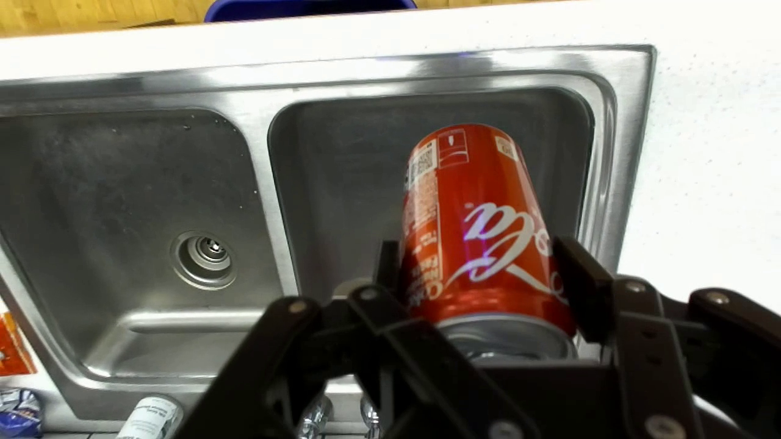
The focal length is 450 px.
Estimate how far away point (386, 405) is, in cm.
10.7
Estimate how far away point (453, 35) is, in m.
0.416
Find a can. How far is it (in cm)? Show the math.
Pixel: (473, 183)
Edges: (402, 273), (546, 231)
Apparent span = √((546 − 402)² + (273 − 231)²) = 150 px
True span ≈ 4.7 cm
Depth = focal length × true span / apparent span = 450 × 4.7 / 150 = 14.1 cm
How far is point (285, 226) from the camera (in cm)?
55.4
